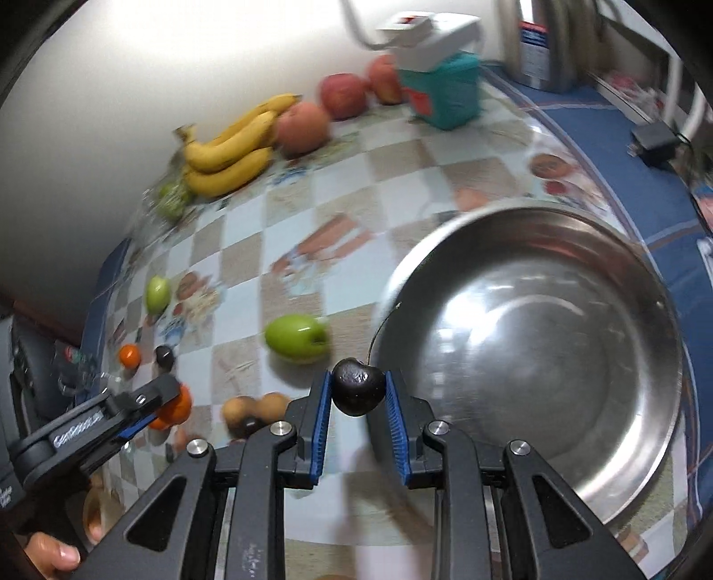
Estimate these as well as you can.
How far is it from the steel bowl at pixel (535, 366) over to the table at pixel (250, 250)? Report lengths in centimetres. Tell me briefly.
Straight-line distance, the steel bowl at pixel (535, 366) to the table at pixel (250, 250): 29.3 centimetres.
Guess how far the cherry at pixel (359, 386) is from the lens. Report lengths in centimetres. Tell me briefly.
The distance from the camera to the cherry at pixel (359, 386) is 11.8 centimetres.
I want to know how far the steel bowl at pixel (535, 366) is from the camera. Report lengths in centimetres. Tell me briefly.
The distance between the lens and the steel bowl at pixel (535, 366) is 15.2 centimetres.
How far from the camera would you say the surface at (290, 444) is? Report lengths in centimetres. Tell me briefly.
The estimated depth of the surface at (290, 444) from the camera is 7.4 centimetres.
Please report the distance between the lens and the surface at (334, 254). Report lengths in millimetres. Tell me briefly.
The z-distance from the camera to the surface at (334, 254) is 241 millimetres.
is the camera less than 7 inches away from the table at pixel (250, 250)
No
